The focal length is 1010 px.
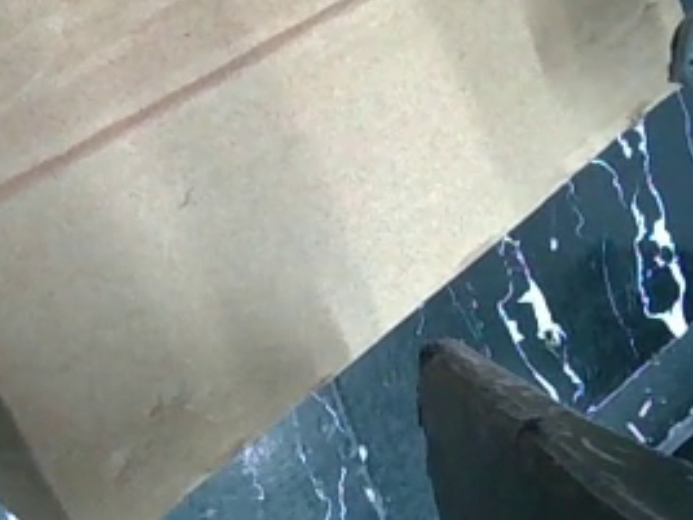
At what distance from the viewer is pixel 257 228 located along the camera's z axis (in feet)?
0.516

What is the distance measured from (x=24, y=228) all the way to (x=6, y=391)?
0.88 inches

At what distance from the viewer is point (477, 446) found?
0.124 metres

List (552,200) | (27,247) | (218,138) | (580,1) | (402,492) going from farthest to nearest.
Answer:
1. (552,200)
2. (402,492)
3. (580,1)
4. (218,138)
5. (27,247)

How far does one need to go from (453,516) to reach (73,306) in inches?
2.27

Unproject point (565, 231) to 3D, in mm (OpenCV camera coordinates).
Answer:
(64, -9, 317)

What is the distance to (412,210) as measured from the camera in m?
0.178

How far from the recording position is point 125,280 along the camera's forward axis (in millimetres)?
142

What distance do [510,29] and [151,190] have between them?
0.281 ft

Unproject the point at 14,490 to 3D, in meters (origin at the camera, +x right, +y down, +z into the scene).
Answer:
(-0.049, 0.034, 0.143)

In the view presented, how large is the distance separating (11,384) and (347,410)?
137 millimetres

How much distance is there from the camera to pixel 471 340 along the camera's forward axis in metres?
0.290

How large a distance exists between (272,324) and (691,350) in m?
0.266

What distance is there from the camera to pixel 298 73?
0.165m

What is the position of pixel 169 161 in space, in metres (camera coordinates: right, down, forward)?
(-0.027, -0.015, 0.149)

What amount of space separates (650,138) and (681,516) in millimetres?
275

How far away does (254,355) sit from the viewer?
155 mm

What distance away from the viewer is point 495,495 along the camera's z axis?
11.8 cm

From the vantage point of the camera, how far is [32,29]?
0.139 meters

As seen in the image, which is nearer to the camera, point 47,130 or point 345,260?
point 47,130

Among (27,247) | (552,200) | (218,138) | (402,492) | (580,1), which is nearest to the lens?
(27,247)

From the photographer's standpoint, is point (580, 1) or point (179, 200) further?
point (580, 1)

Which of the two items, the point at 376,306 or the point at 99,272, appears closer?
the point at 99,272
